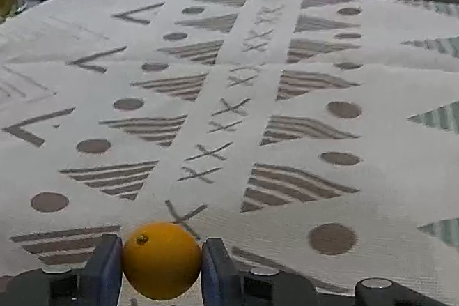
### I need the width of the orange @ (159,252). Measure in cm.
2.0 centimeters

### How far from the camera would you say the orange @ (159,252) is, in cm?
12.8 centimeters

